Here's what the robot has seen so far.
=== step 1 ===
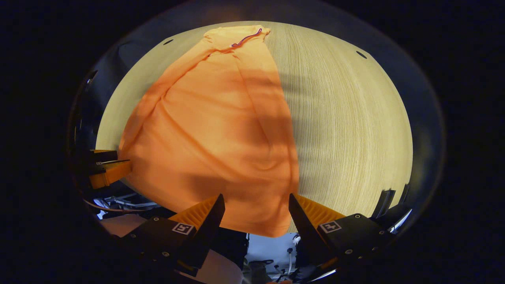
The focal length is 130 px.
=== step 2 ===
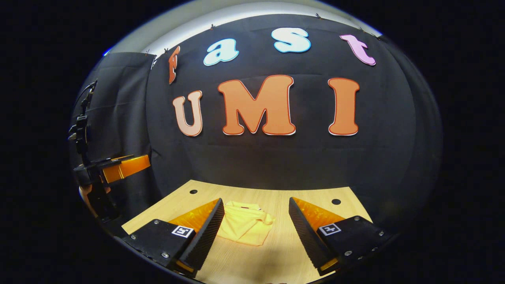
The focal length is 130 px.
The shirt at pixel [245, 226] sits 0.429 m from the camera.
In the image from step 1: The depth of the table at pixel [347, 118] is 0.165 m.
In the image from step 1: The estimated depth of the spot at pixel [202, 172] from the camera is 0.156 m.
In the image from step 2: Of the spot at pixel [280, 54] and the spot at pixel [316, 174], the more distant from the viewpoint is the spot at pixel [316, 174].
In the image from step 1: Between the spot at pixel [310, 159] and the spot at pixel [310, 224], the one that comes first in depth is the spot at pixel [310, 224].
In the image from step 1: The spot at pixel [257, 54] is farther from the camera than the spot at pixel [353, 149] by 0.030 m.
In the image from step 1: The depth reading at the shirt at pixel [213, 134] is 0.162 m.
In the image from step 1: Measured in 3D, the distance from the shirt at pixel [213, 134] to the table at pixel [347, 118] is 0.213 m.
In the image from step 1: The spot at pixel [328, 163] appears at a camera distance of 0.154 m.
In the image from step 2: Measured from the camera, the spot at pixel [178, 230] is 0.061 m away.
